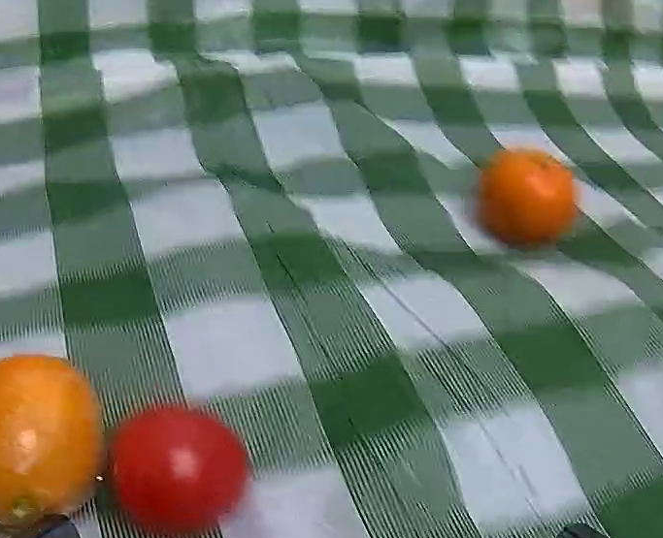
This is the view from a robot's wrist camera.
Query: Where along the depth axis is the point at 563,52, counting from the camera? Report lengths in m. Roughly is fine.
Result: 0.46 meters
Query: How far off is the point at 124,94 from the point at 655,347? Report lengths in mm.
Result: 232 millimeters
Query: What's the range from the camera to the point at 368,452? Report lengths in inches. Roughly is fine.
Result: 7 inches
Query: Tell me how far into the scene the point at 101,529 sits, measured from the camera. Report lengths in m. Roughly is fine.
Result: 0.14 meters
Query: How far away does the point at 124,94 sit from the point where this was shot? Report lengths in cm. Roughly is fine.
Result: 30 centimeters
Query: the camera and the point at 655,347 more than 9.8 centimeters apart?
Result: Yes
